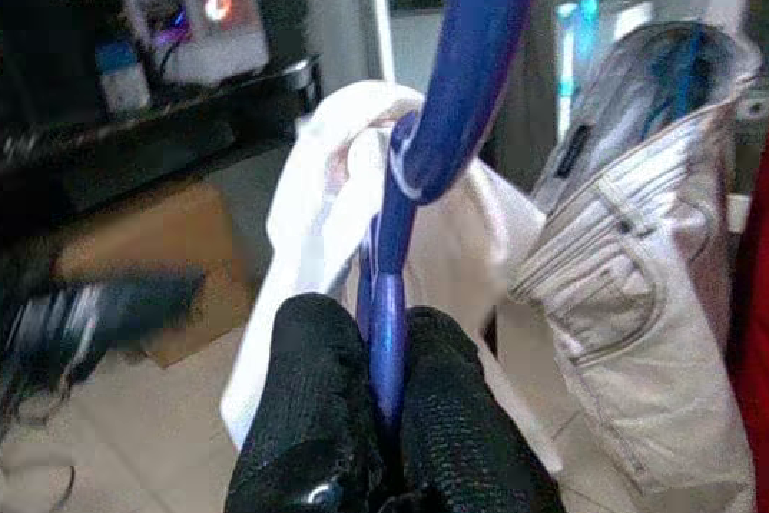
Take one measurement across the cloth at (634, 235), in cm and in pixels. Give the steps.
True size ~ 38.8 cm
Endpoints: (634, 497), (635, 33)
Apparent size = sqrt((635 - 634)**2 + (497 - 33)**2) = 464 px
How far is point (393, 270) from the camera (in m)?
0.08
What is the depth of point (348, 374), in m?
0.07
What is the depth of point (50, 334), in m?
0.20
